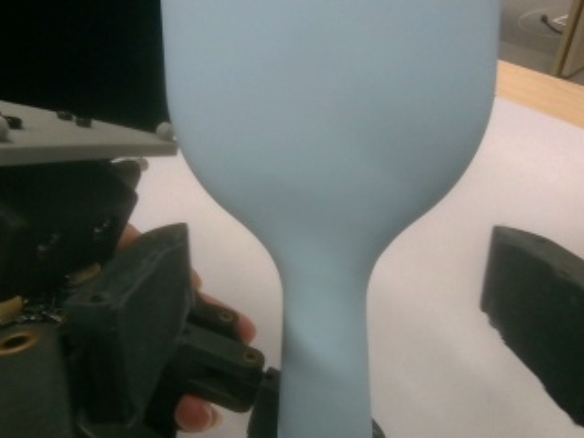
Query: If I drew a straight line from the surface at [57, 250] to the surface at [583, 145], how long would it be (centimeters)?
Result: 36.2 centimeters
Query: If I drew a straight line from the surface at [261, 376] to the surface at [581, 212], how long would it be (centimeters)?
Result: 25.2 centimeters
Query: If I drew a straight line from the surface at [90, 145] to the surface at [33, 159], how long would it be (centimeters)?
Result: 1.4 centimeters
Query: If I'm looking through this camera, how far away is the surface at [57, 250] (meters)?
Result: 0.110 meters
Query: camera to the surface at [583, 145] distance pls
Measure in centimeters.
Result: 30.8 centimeters
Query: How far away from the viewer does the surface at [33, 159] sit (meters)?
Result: 0.090 meters
